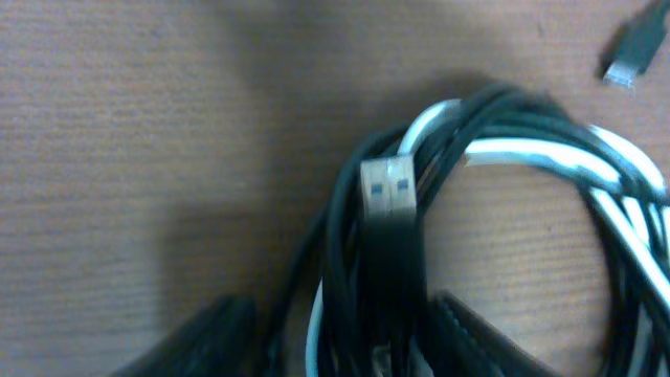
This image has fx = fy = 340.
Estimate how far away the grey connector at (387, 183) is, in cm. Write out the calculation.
Actual span ≈ 1.3 cm
Edges: (386, 158), (390, 217)
Span in the image = √((390 - 386)² + (217 - 158)²) = 59 px
Depth = focal length · actual span / span in the image = 340 · 1.3 / 59 = 7.5 cm
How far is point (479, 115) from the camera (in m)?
0.10
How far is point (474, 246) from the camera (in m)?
0.11
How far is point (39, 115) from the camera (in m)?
0.10
